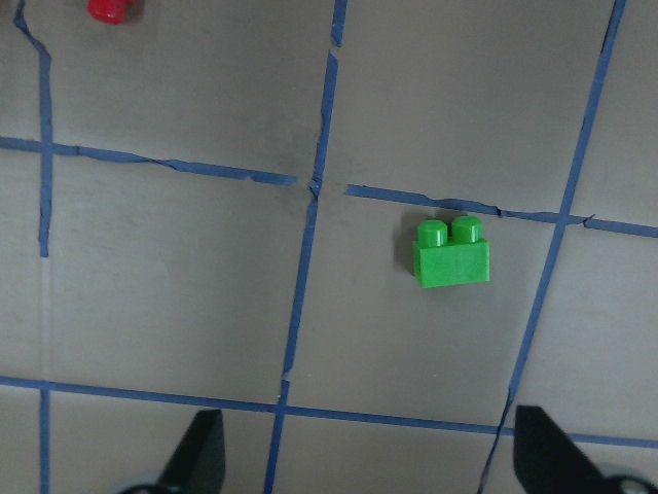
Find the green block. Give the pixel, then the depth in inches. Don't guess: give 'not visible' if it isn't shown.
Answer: [453, 254], 16.9 inches
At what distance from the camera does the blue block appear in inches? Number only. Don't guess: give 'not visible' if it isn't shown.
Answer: not visible
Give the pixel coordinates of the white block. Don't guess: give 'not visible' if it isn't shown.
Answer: not visible
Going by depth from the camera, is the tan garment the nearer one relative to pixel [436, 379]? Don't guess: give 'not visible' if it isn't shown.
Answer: not visible
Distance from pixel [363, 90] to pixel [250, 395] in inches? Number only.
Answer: 12.7
